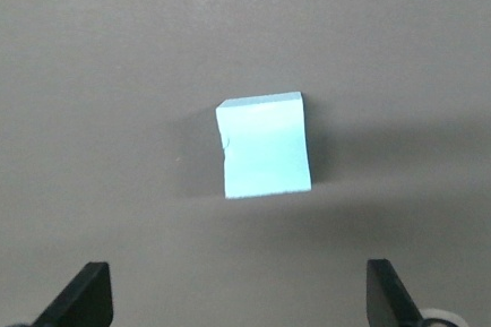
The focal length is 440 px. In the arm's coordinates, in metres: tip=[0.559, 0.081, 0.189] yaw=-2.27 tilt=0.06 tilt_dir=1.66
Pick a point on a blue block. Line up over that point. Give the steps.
Blue block: pixel (260, 127)
Spot straight below the gripper: (260, 193)
Gap right in the picture: about 0.001 m
Gap up in the picture: about 0.044 m
Picture right, in the arm's axes = (cos(yaw), sin(yaw)) = (cos(-2.27), sin(-2.27)) = (-0.644, -0.765)
Picture up, in the arm's axes = (-sin(yaw), cos(yaw)) = (0.765, -0.644)
Move = gap right * picture right + gap up * picture up = 0.001 * (-0.644, -0.765) + 0.044 * (0.765, -0.644) = (0.033, -0.029) m
New position = tip + move = (0.559, 0.081) + (0.033, -0.029) = (0.592, 0.052) m
Length of the move = sqrt(0.033^2 + (-0.029)^2) = 0.044 m
Lined up to begin with (within 0.02 m)? 0.044 >= 0.02, so no
